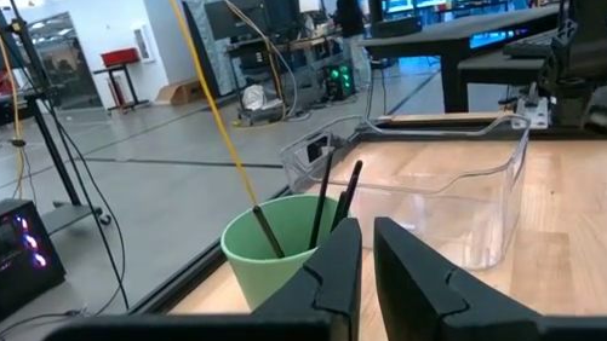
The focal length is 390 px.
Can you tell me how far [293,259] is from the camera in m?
0.224

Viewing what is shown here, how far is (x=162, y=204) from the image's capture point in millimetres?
2952

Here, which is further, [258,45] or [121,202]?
[258,45]

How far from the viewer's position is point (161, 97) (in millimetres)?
6331

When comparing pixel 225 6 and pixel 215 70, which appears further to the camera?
pixel 215 70

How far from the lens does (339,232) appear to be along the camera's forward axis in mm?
95

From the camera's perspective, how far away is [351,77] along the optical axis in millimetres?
4816

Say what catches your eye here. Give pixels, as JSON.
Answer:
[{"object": "clear plastic bin", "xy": [445, 183]}, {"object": "smooth green cup", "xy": [279, 258]}]

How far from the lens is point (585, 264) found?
33.6 cm

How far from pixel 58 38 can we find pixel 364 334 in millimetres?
7280

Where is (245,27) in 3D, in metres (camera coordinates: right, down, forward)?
(-0.653, -1.627, 4.449)

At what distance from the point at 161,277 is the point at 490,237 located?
1.940 meters

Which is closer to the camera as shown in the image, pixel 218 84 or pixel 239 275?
pixel 239 275

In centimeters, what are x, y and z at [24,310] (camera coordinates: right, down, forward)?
(-139.6, 70.2, 205.4)

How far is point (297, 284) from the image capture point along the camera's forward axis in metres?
0.068

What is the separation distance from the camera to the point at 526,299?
1.034ft

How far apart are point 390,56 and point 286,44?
355.7 cm

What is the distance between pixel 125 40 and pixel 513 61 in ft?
20.988
